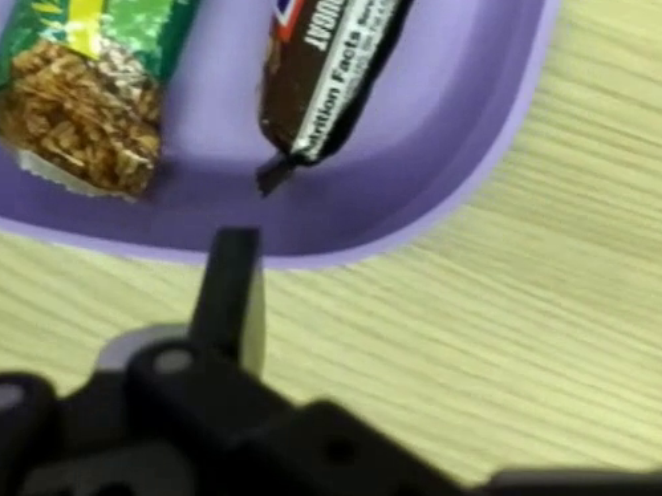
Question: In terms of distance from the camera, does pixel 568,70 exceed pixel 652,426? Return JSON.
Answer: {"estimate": false}

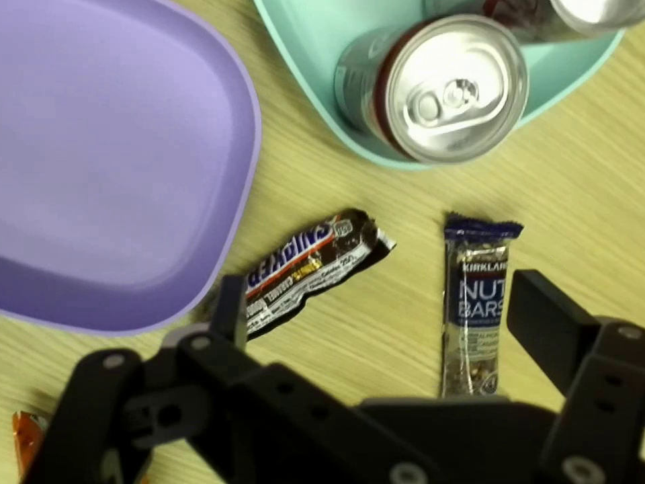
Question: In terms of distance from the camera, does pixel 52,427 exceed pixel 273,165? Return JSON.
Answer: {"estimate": false}

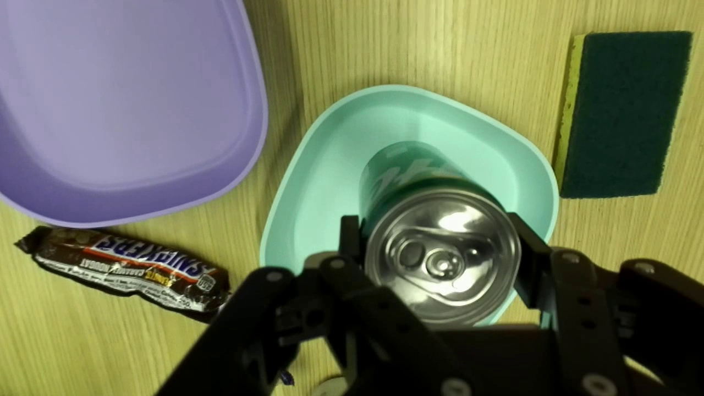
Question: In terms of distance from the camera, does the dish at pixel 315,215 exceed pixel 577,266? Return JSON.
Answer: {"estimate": true}

